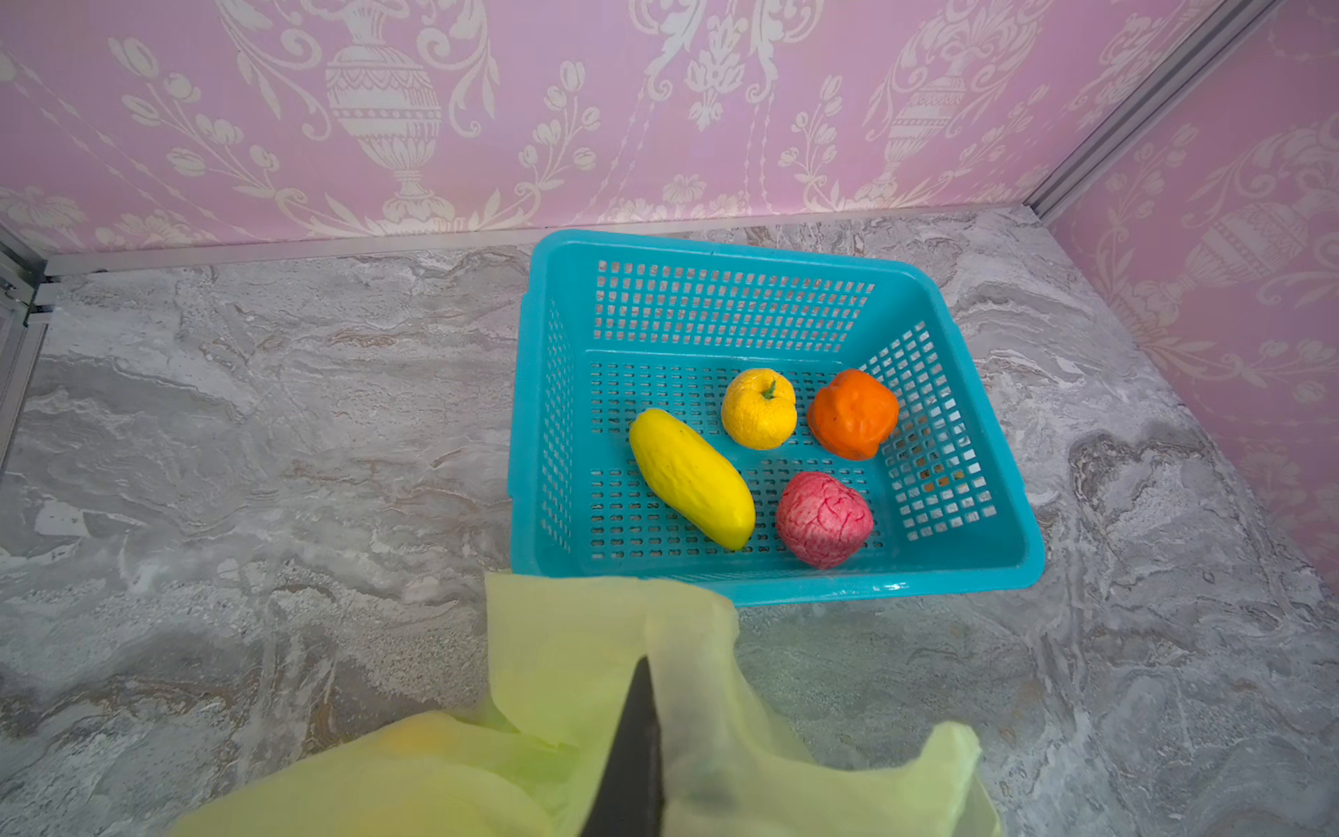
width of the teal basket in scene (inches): 14.2
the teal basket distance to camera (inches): 15.2
